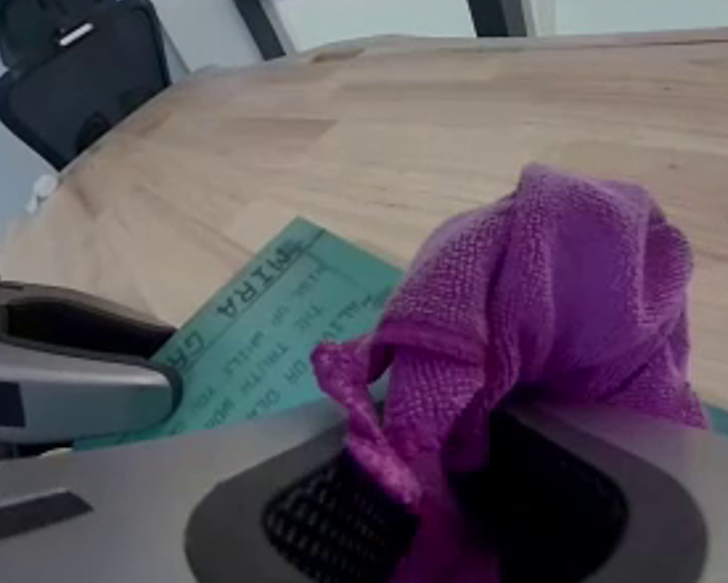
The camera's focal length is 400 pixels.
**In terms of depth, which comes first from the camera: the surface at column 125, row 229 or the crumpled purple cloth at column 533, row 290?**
The crumpled purple cloth at column 533, row 290.

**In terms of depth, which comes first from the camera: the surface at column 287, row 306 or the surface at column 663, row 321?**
The surface at column 663, row 321.

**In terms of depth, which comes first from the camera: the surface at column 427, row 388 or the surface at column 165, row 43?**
The surface at column 427, row 388.

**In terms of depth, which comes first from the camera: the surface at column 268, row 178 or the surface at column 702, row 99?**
The surface at column 702, row 99.

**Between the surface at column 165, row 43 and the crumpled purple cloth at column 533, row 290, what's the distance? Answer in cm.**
Approx. 132.9 cm.

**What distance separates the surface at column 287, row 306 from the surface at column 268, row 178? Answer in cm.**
Approx. 19.9 cm.

